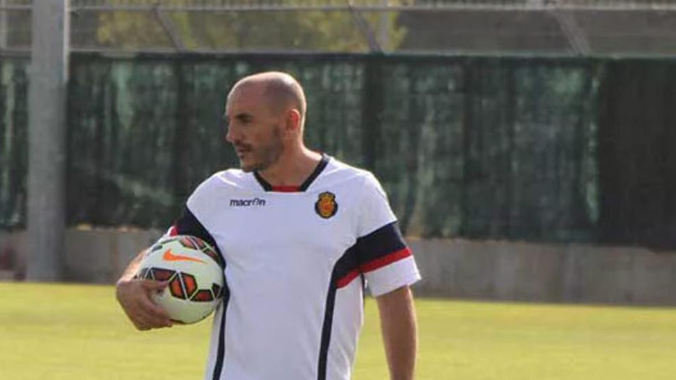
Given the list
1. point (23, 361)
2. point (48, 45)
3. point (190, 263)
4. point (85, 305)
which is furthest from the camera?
point (48, 45)

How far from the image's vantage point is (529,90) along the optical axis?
52885 mm

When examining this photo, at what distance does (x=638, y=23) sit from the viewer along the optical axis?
53434mm

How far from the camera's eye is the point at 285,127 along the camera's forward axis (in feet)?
46.0

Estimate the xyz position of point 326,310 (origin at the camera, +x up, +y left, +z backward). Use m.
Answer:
(-0.38, 0.04, -14.05)

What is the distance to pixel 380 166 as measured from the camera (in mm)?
54269

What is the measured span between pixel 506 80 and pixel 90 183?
6.44 m

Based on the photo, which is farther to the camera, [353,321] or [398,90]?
[398,90]

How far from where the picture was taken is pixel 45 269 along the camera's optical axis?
54828mm

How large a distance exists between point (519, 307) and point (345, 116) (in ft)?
21.6

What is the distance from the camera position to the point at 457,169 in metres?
53.7

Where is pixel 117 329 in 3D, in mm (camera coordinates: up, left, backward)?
(-1228, 1935, -39394)

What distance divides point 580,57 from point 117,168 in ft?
23.8

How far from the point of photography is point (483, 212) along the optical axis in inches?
2097

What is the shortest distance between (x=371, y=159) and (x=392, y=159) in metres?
0.30

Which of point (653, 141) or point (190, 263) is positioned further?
point (653, 141)

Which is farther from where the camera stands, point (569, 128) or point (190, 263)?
point (569, 128)

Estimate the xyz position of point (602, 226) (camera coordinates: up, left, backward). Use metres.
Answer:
(-0.42, -3.08, -52.46)

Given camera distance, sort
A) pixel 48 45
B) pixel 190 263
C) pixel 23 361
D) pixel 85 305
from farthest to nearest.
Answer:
pixel 48 45
pixel 85 305
pixel 23 361
pixel 190 263

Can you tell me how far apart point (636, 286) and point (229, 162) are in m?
6.15

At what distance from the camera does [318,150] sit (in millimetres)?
53390

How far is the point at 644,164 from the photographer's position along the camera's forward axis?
52.3 meters

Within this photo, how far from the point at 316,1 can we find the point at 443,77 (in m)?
3.46
